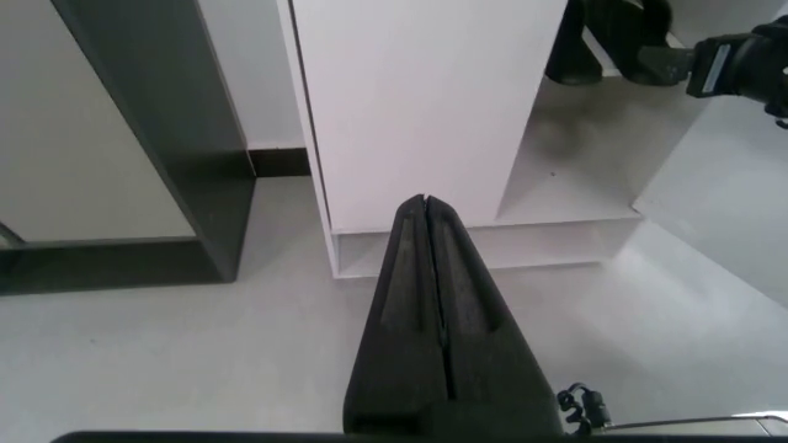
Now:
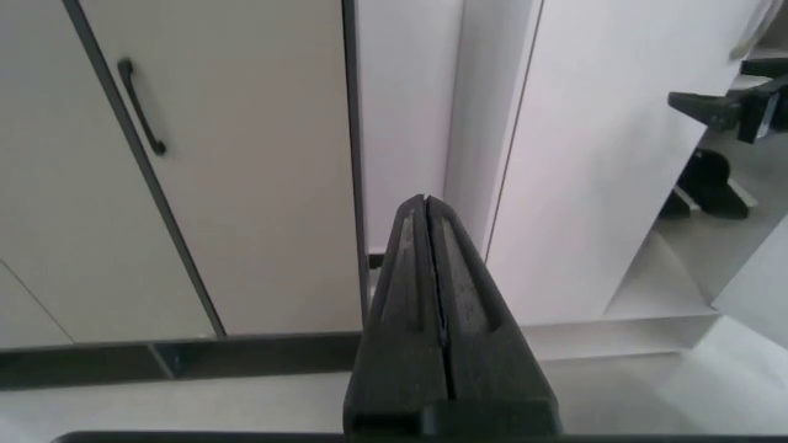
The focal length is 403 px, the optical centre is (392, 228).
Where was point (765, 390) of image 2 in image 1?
[686, 303]
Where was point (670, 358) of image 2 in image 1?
[588, 269]
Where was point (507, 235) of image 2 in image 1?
[333, 102]
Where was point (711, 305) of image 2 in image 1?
[632, 207]
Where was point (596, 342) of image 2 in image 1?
[501, 251]
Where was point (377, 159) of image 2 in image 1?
[222, 20]
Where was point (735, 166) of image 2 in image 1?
[680, 20]
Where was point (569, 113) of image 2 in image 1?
out of view
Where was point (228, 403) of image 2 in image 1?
[63, 319]
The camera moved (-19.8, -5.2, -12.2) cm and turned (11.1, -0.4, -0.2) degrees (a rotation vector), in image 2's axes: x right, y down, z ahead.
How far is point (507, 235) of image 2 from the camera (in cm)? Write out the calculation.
Match in image 1: (333, 102)
Lens distortion: small
Without the rotation = (333, 102) rotated by (-11.1, 0.4, 0.2) degrees = (338, 184)
Parallax in x = 338 - 507 = -169 px
Pixels from centre = 338 - 392 = -54 px
Depth = (focal length * move right - pixels from centre * move ahead) / parallax = (403 * (-19.8) - (-54) * (-12.2)) / (-169) = (-7979.4 - 658.8) / (-169) = -8638.2 / (-169) = 51.1 cm
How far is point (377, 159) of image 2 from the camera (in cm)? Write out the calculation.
Match in image 1: (222, 20)
Lens distortion: small
Without the rotation = (222, 20) rotated by (-11.1, 0.4, 0.2) degrees = (238, 111)
Parallax in x = 238 - 377 = -139 px
Pixels from centre = 238 - 392 = -154 px
Depth = (focal length * move right - pixels from centre * move ahead) / parallax = (403 * (-19.8) - (-154) * (-12.2)) / (-139) = (-7979.4 - 1878.8) / (-139) = -9858.2 / (-139) = 70.9 cm
